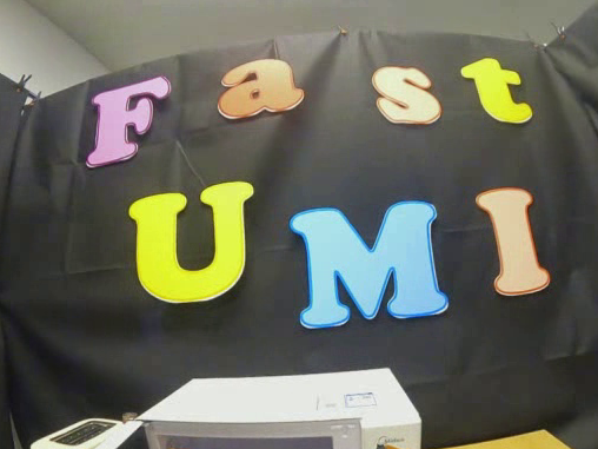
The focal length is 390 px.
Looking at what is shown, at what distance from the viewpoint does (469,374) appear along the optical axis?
74.0cm

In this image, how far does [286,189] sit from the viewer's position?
2.988 feet

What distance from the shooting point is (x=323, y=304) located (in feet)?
2.69

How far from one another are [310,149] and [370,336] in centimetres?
53.3

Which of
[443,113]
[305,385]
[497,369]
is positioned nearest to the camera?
[305,385]

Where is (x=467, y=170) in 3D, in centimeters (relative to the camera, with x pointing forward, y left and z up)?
(89.7, -42.9, 17.4)

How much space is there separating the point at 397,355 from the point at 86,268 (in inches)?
32.37

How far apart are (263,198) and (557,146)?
2.782 feet

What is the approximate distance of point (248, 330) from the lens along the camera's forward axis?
812 millimetres

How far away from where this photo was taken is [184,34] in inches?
85.57

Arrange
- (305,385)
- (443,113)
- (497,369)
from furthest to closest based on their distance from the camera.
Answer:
(443,113)
(497,369)
(305,385)

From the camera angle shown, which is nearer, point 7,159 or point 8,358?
point 8,358

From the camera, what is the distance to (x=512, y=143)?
909mm

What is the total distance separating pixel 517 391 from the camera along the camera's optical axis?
0.71m

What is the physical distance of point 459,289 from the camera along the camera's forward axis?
0.81 m

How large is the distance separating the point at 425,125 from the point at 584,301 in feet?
2.15

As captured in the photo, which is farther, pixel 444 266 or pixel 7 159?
pixel 7 159

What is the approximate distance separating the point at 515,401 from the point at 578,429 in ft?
0.74

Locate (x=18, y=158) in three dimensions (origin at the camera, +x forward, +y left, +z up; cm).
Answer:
(99.3, 91.4, 30.8)

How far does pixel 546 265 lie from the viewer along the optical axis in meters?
0.80

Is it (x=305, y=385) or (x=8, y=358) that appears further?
(x=8, y=358)

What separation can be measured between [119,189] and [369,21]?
2.09 meters

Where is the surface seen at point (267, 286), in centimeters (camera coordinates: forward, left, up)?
(84.0, 7.1, -16.0)
